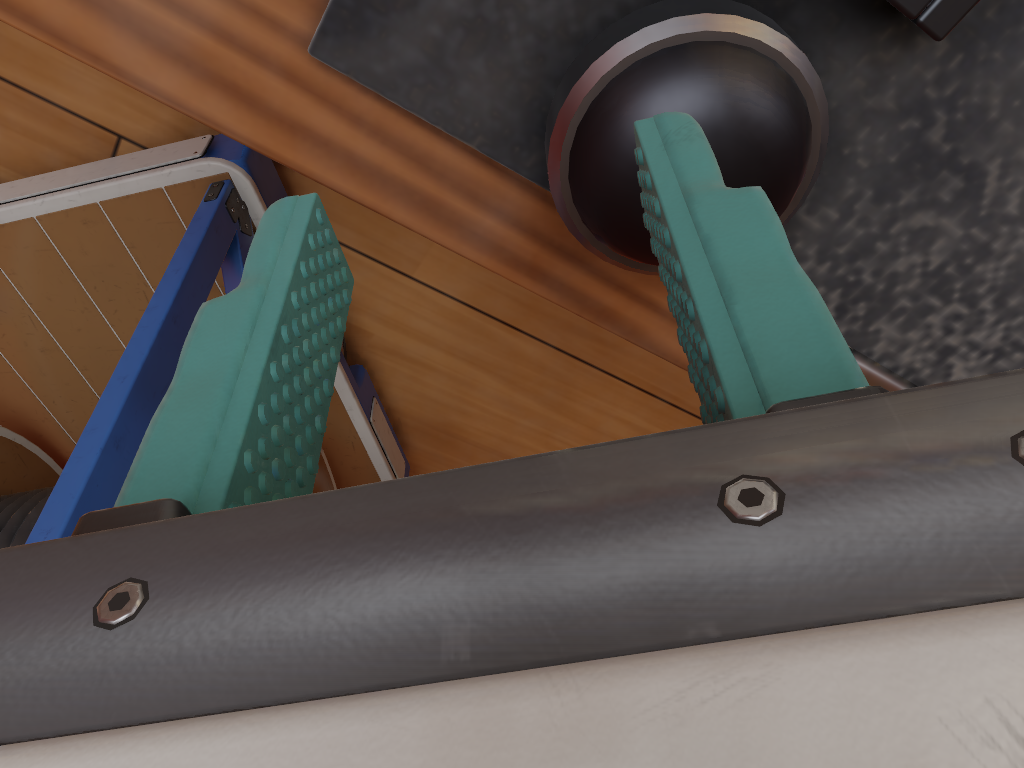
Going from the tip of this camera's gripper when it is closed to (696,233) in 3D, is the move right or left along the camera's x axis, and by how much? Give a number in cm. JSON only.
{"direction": "right", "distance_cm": 3.0}

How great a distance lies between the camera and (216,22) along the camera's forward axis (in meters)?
0.296

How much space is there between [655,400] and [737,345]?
4.569ft

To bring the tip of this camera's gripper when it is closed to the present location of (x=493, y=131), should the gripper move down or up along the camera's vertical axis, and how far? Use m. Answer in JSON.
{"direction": "up", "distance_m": 0.065}

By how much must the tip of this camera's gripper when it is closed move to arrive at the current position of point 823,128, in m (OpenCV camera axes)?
(0.113, -0.056, 0.136)

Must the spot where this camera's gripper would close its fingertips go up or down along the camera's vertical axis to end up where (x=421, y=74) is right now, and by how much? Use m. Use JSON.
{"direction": "up", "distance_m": 0.082}

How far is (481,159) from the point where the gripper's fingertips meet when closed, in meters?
0.194

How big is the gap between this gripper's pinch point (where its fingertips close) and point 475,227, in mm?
209

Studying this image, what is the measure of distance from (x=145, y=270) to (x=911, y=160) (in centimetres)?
98.5

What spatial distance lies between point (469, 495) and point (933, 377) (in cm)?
40.5

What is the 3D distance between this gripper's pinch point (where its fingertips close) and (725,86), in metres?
0.146

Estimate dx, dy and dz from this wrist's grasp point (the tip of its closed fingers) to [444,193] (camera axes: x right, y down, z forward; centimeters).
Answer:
(-2.3, -4.7, 19.4)

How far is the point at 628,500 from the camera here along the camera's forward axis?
0.206 feet

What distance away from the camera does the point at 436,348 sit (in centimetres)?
137.1

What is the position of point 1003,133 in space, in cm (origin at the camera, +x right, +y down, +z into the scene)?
(19.5, -9.9, 32.5)

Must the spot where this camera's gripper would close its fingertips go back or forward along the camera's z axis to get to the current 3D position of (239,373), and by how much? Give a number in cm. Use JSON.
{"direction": "back", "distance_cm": 4.0}

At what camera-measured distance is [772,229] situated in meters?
0.106

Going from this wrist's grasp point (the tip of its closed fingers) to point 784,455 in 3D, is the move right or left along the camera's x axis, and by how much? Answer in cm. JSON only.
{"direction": "right", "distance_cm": 2.6}

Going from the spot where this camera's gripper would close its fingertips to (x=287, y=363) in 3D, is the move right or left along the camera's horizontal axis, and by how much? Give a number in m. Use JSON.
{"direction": "left", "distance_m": 0.027}

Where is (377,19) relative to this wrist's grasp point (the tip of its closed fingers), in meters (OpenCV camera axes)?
(-0.042, -0.096, 0.140)
